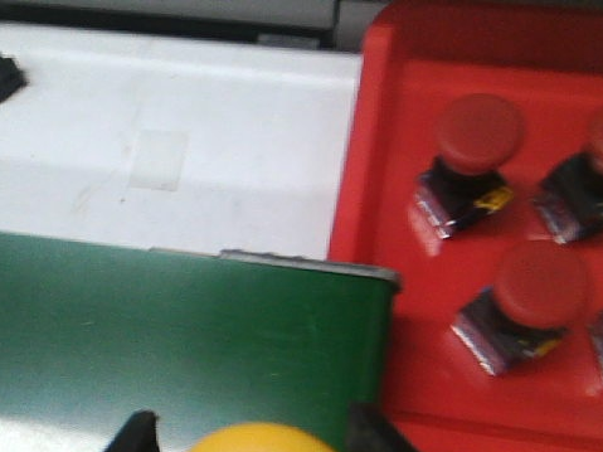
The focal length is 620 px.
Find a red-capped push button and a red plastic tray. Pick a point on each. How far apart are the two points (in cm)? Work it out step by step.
Red-capped push button: pixel (480, 129), depth: about 27.3 cm
Red plastic tray: pixel (546, 418), depth: about 29.6 cm
Difference in the image plane: about 13.7 cm
Depth difference = 29.6 - 27.3 = 2.3 cm
Total distance = sqrt(difference in the image plane^2 + depth difference^2) = sqrt(13.7^2 + 2.3^2) = 13.9 cm
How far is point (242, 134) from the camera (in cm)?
38.0
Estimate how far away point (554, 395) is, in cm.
30.0
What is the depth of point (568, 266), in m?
0.25
